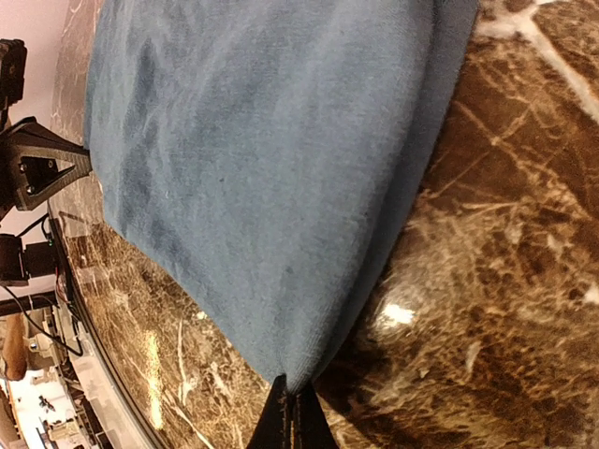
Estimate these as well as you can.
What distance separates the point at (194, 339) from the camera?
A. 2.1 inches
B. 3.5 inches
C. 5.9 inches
C
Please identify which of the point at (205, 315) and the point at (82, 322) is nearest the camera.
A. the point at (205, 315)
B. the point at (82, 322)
A
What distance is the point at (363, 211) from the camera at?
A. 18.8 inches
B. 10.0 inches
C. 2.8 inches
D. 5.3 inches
C
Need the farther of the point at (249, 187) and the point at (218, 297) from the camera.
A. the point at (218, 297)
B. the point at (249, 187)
A
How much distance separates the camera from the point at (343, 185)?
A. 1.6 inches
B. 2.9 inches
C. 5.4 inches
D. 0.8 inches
B
